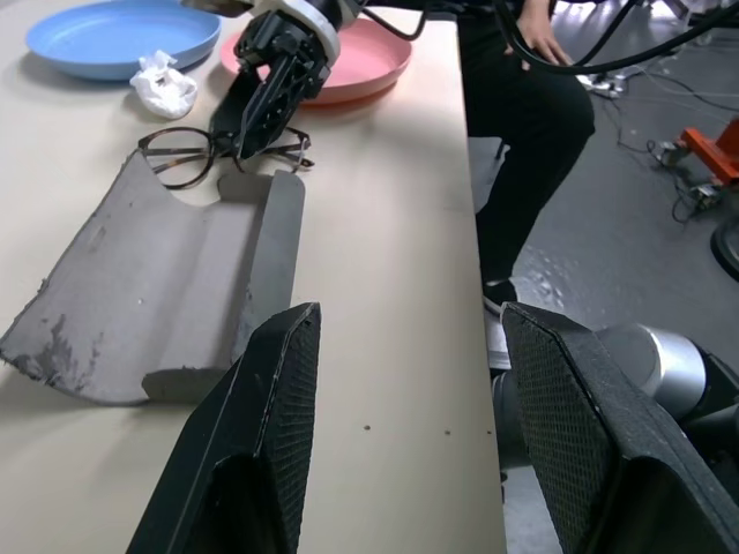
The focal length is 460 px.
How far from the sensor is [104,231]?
24.8 centimetres

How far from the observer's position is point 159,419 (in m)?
0.208

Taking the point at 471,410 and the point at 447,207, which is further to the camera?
the point at 447,207

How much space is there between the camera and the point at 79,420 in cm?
20.7

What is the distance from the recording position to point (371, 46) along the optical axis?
51.1 cm

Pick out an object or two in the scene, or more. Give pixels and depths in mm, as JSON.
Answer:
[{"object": "pink plate", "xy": [370, 58], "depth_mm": 497}, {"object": "crumpled white wad", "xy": [162, 87], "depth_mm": 407}]

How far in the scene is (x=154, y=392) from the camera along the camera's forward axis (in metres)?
0.207

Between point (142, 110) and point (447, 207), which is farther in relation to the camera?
point (142, 110)

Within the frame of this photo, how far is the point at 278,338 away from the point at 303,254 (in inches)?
8.34

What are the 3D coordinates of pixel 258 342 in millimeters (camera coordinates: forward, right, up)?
(78, -19, -11)

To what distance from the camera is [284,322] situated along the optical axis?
85 mm

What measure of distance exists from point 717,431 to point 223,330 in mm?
320

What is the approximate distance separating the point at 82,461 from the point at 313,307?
16.4cm

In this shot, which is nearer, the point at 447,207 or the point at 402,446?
the point at 402,446

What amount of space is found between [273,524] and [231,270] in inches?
8.67

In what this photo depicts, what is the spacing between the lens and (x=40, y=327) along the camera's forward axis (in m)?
0.209

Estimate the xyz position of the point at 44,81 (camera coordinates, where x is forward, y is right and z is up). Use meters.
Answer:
(0.459, -0.333, 0.201)

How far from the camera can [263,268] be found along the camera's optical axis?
0.768ft
